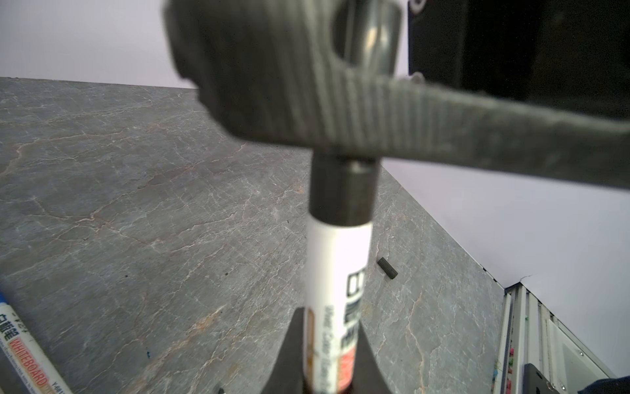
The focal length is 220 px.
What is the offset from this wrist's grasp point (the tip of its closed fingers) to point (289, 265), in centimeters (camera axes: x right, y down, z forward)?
(-4.0, 4.1, 20.9)

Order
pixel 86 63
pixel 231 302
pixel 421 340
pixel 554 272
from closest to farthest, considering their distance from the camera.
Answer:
pixel 231 302 → pixel 421 340 → pixel 86 63 → pixel 554 272

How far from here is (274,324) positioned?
0.250 m

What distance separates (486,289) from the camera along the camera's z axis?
46.6 cm

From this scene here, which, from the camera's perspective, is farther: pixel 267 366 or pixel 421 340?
pixel 421 340

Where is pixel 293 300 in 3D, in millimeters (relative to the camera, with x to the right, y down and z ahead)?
(-32, 124, 276)

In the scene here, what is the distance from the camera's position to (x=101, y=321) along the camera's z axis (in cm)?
19.3

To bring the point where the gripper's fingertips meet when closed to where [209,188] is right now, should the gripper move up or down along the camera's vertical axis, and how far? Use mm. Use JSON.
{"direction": "up", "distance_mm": 58}

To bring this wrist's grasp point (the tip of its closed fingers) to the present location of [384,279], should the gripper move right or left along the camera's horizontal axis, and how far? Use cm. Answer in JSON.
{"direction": "right", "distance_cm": 10.6}

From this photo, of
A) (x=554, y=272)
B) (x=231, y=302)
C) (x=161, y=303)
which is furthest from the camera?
(x=554, y=272)

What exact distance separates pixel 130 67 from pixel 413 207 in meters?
0.630

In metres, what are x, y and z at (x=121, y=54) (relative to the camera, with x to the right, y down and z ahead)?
(-0.323, -0.213, 0.362)

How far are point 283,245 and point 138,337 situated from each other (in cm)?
17.2

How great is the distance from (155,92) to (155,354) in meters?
0.402

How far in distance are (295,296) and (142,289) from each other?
160 millimetres

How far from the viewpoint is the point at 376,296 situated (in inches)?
13.16

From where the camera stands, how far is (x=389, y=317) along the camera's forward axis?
32.1 centimetres

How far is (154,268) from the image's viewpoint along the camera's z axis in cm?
23.4

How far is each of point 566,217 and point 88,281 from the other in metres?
0.771

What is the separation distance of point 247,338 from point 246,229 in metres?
0.125

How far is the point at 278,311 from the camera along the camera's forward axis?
260mm

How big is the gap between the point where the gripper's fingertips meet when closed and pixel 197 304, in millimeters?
194

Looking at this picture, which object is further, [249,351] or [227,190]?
[227,190]

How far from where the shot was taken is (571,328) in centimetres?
49.9

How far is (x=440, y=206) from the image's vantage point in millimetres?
601

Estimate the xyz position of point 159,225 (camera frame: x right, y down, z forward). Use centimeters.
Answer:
(-19.0, 3.5, 26.3)

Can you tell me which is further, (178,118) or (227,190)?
(178,118)
